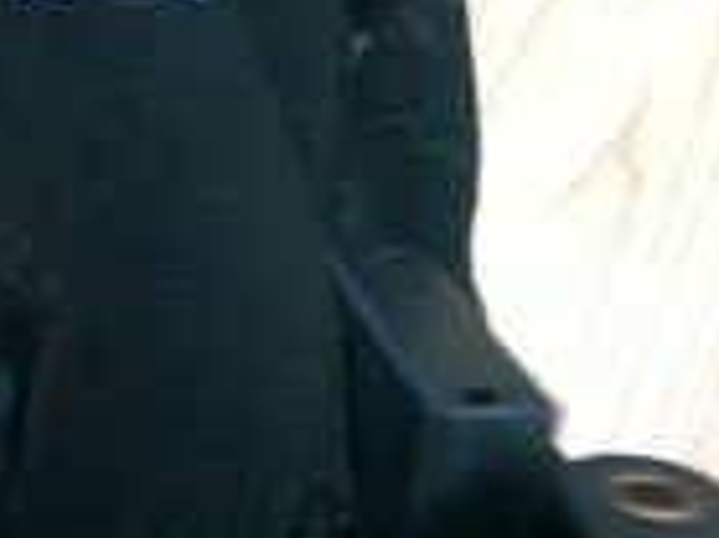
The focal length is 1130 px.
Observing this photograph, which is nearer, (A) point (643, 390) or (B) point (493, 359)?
(B) point (493, 359)

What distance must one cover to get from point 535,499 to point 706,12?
3.92 inches

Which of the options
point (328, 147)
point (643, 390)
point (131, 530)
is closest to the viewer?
point (131, 530)

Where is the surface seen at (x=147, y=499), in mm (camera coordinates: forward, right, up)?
(78, -15, -16)

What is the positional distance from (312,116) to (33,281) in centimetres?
3.5

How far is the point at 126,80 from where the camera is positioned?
0.086 meters

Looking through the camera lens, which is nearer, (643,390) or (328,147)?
(328,147)

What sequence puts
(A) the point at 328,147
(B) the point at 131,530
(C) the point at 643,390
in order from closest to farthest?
(B) the point at 131,530 → (A) the point at 328,147 → (C) the point at 643,390

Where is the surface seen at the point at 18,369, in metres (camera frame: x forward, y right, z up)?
(0.084, -0.026, -0.008)

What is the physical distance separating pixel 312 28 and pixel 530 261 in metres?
0.041

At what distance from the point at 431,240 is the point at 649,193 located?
0.042m

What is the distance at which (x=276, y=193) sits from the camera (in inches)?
3.50

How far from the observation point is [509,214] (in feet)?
0.450

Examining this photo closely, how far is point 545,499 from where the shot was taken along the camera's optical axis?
0.263 feet

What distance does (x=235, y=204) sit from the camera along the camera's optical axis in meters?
0.086

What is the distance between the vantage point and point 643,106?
152mm

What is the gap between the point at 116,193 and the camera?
84 mm

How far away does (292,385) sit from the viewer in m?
0.084

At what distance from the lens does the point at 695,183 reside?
0.491 ft

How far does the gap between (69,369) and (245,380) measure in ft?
0.042

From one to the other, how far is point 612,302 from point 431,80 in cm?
3.6

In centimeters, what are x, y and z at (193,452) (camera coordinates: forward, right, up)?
(7.9, -1.2, -1.3)

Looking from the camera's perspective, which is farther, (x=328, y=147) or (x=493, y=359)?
(x=328, y=147)
